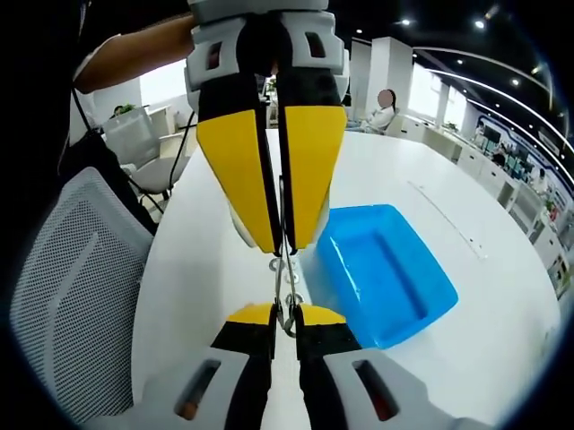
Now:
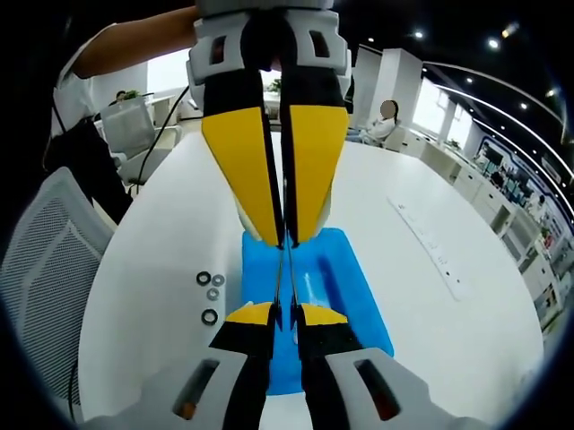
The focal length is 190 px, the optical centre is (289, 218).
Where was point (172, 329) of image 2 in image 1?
hidden
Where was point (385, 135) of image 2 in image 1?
[386, 124]
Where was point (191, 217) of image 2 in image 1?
hidden
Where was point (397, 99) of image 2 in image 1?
[393, 88]
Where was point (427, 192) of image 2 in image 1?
[439, 173]
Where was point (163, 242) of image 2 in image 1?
[219, 238]
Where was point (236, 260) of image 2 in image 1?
hidden
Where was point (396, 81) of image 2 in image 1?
[389, 70]
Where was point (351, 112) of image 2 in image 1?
[349, 105]
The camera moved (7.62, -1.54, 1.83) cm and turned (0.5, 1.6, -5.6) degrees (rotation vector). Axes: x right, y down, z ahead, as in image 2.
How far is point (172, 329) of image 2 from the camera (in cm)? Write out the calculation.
Same point in image 1: hidden, so can't triangulate
Estimated depth ~ 14.9 cm
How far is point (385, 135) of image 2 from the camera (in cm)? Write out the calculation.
Same point in image 1: (386, 124)
Lens distortion: too large to triangulate
Estimated depth ~ 180.7 cm
